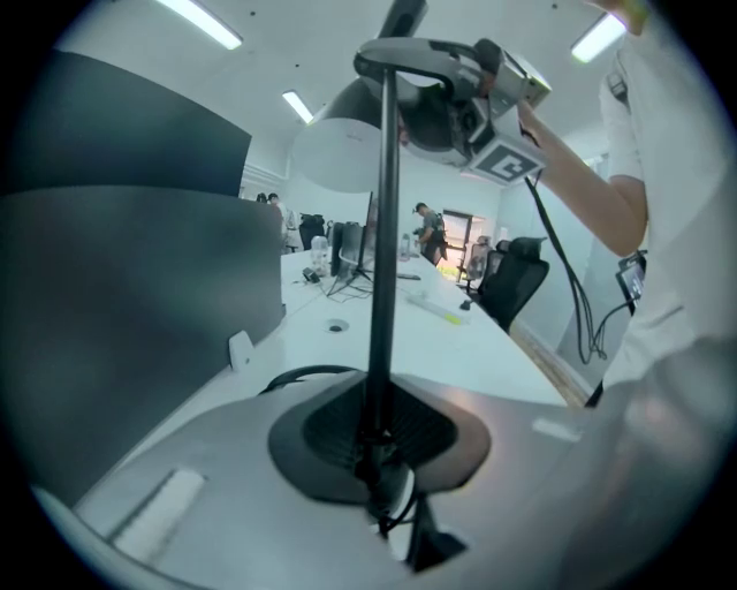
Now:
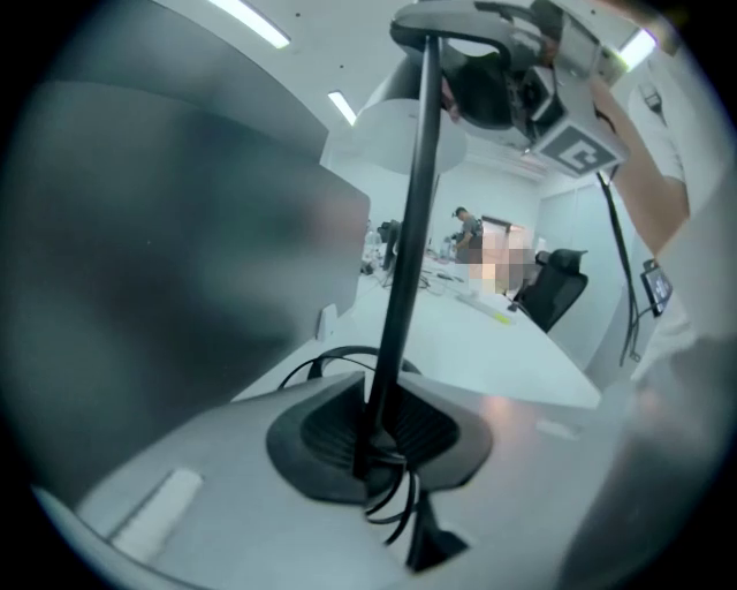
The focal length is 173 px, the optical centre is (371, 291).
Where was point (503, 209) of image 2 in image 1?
[465, 201]
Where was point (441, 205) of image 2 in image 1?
[403, 206]
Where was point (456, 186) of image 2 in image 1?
[417, 183]
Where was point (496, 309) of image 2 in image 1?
[447, 309]
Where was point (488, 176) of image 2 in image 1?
[448, 171]
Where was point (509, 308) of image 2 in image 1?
[461, 306]
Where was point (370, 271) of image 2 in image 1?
[316, 279]
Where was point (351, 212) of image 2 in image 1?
[249, 229]
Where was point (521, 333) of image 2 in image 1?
[475, 332]
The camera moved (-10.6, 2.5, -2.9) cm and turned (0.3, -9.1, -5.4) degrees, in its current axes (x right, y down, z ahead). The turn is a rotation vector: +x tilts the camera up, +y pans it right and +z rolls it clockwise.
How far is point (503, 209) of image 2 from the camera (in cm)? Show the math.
Same point in image 1: (465, 201)
Lens distortion: too large to triangulate
Estimated depth ≈ 321.4 cm
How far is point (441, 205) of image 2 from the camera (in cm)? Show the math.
Same point in image 1: (403, 206)
Lens distortion: too large to triangulate
Estimated depth ≈ 358.3 cm
